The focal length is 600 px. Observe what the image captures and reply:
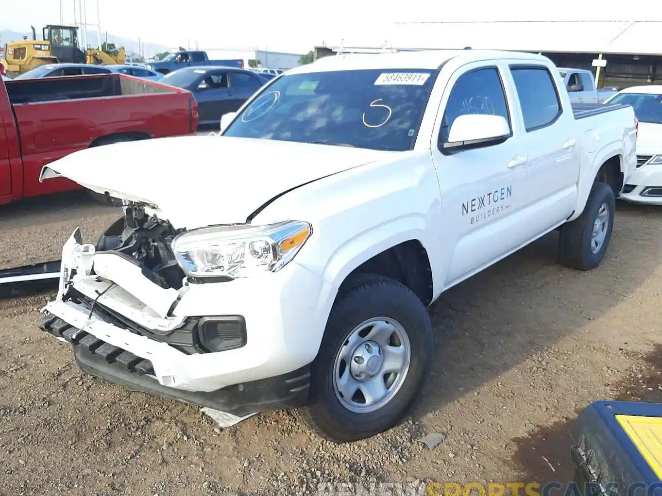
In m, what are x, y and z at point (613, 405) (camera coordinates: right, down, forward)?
(0.82, 0.46, 1.76)

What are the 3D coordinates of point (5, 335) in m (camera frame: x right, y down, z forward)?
(-2.20, 0.59, 4.07)

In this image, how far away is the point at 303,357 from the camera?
2513mm

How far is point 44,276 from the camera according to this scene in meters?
4.70

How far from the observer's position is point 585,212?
5.24m

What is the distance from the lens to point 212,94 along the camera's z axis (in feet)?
41.9

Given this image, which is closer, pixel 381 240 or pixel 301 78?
pixel 381 240

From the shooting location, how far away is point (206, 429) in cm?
314

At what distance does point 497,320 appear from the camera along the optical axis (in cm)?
453

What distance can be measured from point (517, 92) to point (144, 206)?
273 cm

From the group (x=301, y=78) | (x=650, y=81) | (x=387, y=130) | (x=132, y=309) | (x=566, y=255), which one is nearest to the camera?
(x=132, y=309)

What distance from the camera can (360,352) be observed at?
2888 mm

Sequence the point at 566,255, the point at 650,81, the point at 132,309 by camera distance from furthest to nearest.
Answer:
the point at 650,81 → the point at 566,255 → the point at 132,309

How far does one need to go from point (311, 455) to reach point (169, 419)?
82 cm

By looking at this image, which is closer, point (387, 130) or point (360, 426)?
point (360, 426)

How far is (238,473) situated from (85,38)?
59688 millimetres

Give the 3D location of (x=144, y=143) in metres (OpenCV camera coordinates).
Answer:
(-1.13, -0.63, 3.62)

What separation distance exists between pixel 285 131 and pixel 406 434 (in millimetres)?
2000

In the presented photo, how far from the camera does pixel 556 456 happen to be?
3.03 metres

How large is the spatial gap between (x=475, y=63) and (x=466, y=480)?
2.56m

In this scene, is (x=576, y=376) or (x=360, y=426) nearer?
(x=360, y=426)

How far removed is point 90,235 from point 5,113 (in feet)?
5.39

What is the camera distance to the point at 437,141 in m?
3.41
